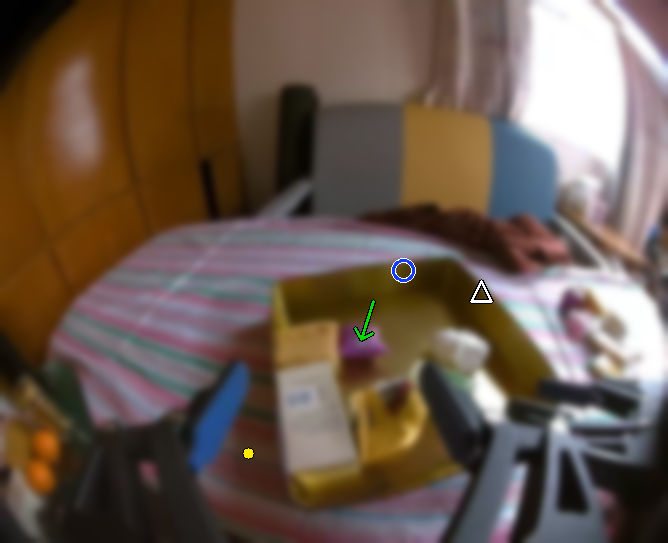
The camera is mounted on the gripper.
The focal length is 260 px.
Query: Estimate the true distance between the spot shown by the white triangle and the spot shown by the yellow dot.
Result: 34.1 centimetres.
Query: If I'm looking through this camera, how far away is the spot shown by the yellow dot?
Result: 20.1 centimetres.
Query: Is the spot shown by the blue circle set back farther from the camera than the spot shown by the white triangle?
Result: Yes.
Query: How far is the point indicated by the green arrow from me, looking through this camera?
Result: 27.4 centimetres.
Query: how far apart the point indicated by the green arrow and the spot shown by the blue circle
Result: 14.4 centimetres.
